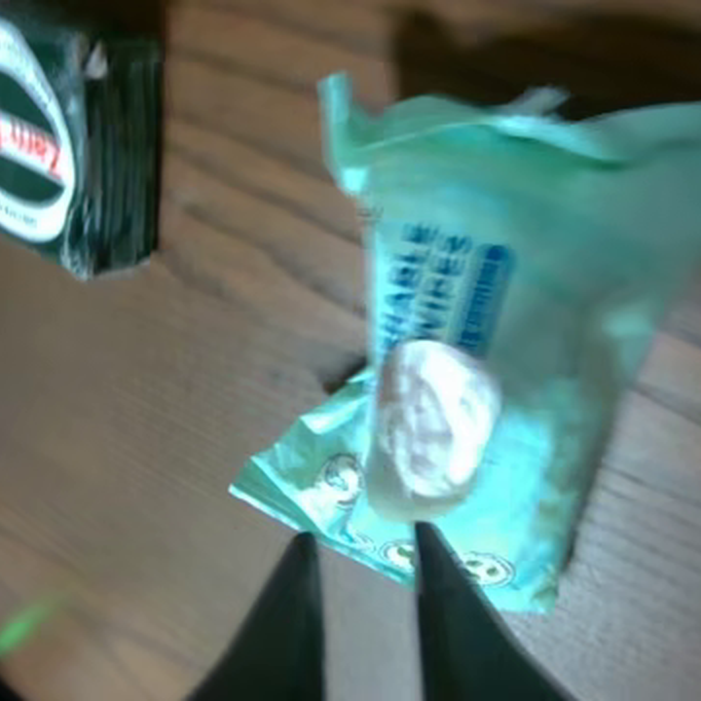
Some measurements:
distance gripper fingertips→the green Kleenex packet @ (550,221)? 6.5 centimetres
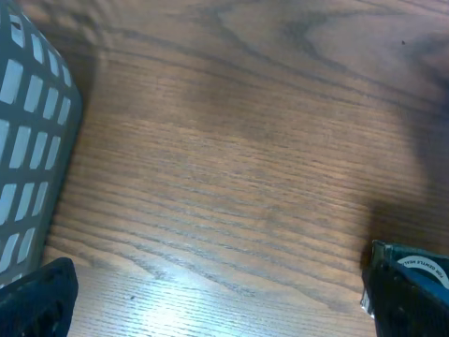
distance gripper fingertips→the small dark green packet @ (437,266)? 23.4 centimetres
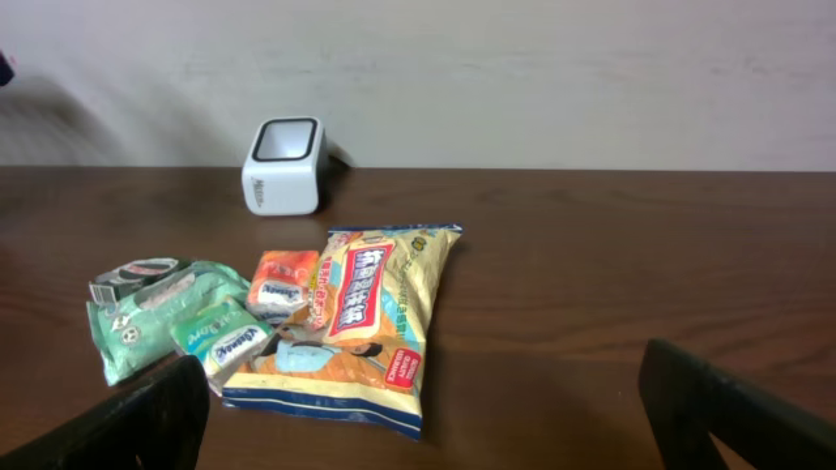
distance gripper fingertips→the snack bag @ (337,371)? 18.7 centimetres
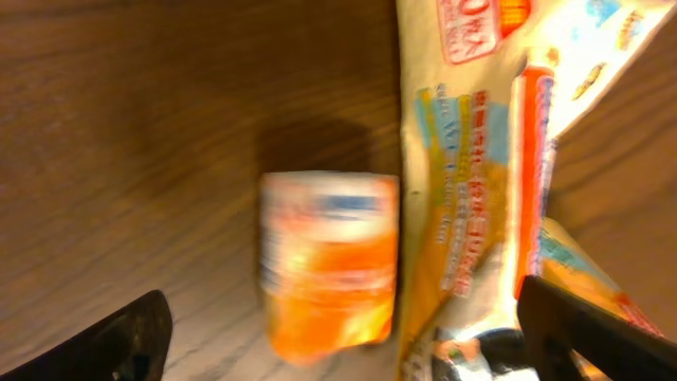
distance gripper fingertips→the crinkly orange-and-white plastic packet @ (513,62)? 11.0 centimetres
